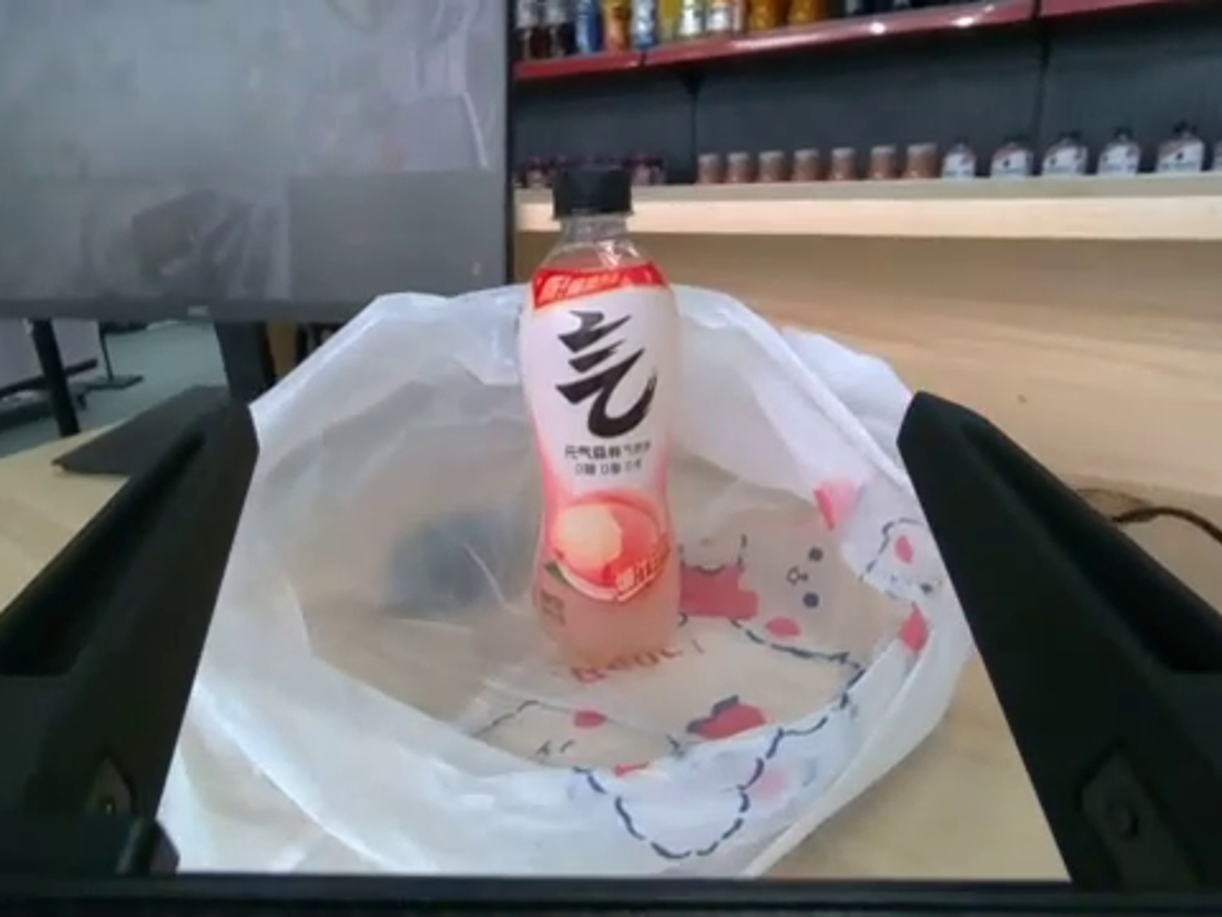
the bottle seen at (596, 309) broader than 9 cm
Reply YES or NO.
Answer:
NO
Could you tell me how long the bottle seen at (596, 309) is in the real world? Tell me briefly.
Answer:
close to 20.7 cm
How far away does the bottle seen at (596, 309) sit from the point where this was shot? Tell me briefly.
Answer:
Looks like 31.0 cm.
